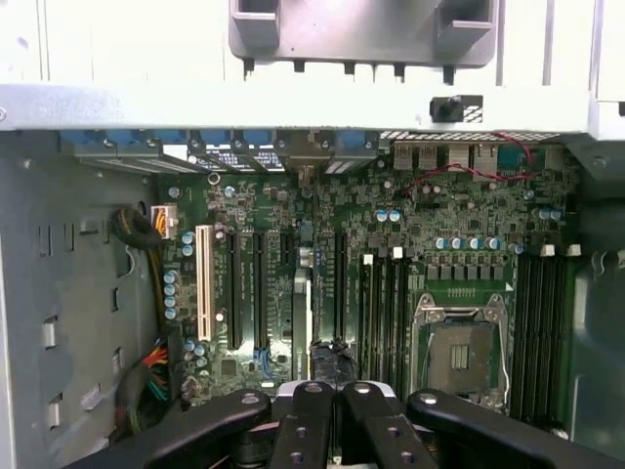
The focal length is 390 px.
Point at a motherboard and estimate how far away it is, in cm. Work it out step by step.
Location: (381, 264)
Endpoints: (165, 277), (518, 277)
Span in pixels = 518 - 165 = 353 px
Actual span ~ 27.1 cm
Distance = focal length * actual span / span in pixels = 390 * 27.1 / 353 = 29.9 cm
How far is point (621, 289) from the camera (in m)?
0.261
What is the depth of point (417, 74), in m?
0.304
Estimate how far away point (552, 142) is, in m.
0.255
